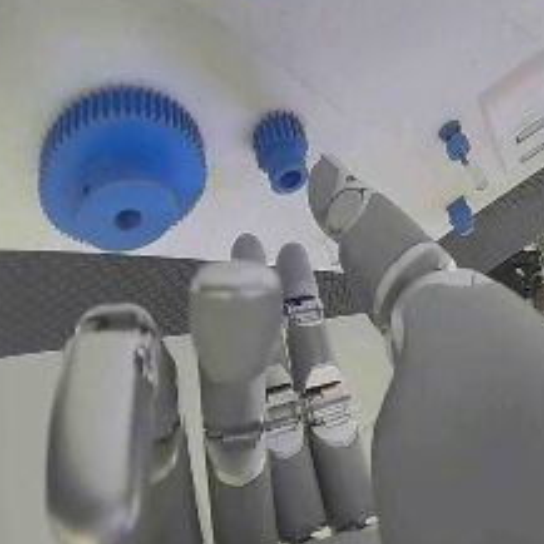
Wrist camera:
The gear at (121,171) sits 108 millimetres from the camera.
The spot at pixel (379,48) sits 123 millimetres from the camera.
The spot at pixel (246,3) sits 98 millimetres from the camera.
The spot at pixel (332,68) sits 127 millimetres from the camera.
